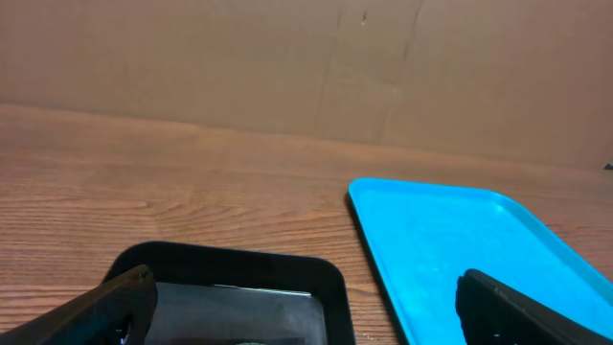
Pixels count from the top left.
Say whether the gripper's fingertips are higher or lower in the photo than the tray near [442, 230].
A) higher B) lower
B)
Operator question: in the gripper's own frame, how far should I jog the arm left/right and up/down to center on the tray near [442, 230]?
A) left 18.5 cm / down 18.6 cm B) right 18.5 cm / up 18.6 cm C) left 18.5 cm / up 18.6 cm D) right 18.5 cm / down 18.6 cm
D)
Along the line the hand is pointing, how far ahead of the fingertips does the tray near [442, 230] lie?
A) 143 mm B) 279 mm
B)
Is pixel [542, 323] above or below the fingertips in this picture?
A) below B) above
A)
